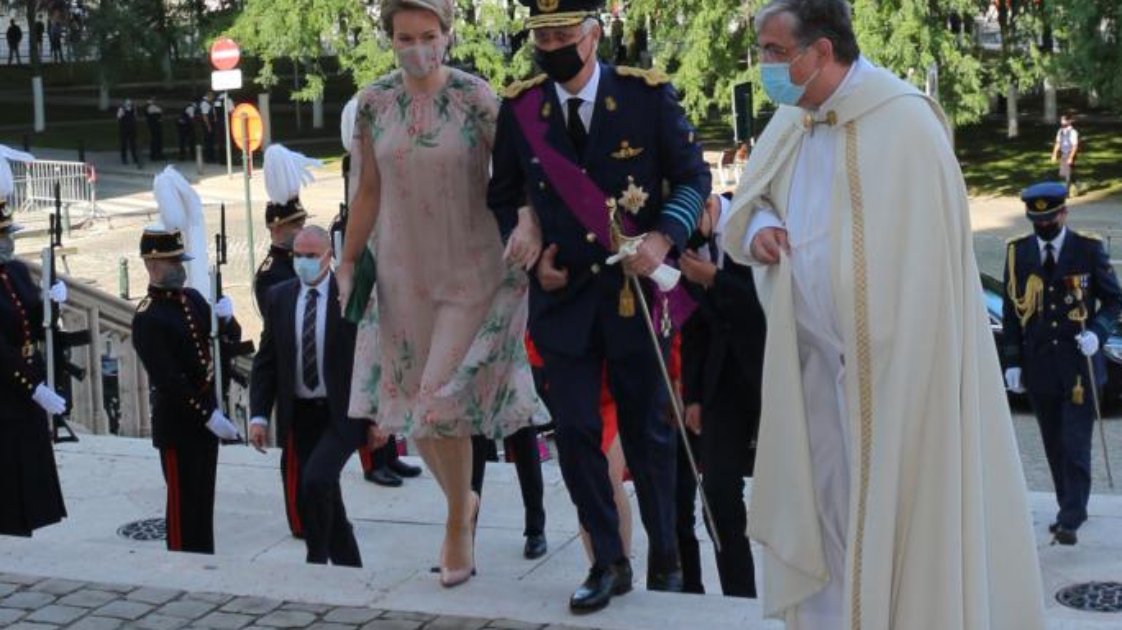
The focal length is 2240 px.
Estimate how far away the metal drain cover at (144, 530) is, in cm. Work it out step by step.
Edge pixels: (117, 531), (165, 529)
Actual size: about 24.4 cm
Apparent size = sqrt((165 - 117)^2 + (531 - 529)^2) = 48 px
Depth = focal length * actual size / apparent size = 2240 * 24.4 / 48 = 1138.7 cm
